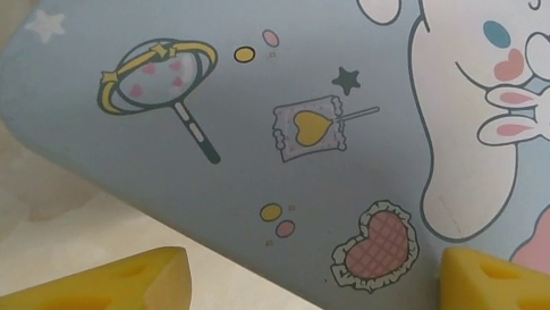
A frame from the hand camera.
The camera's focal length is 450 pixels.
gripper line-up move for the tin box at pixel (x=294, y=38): Left 4 mm and up 46 mm.
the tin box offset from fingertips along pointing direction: 15 mm.
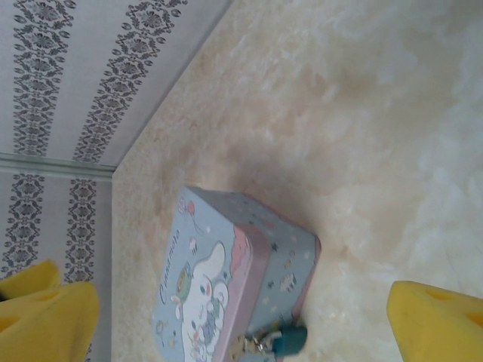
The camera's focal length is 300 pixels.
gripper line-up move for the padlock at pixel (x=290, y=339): Right 40 mm and down 145 mm.
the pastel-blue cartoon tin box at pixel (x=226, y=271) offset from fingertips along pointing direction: 99 mm.
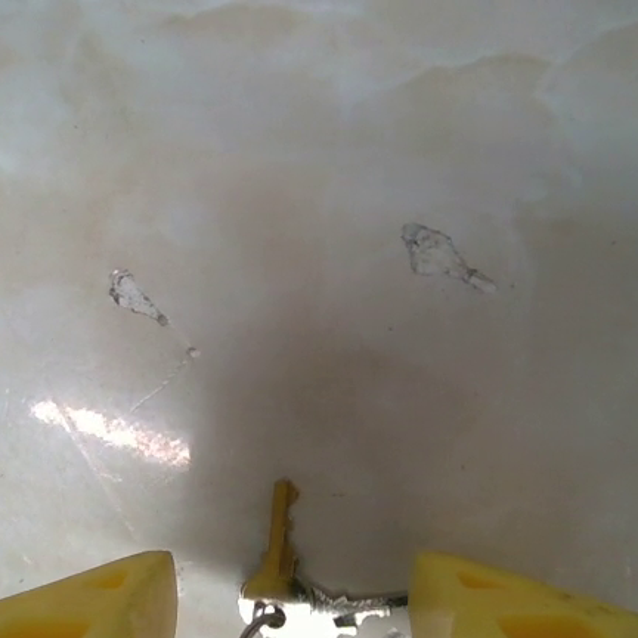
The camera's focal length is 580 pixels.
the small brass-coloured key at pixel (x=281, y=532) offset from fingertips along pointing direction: 13 mm.
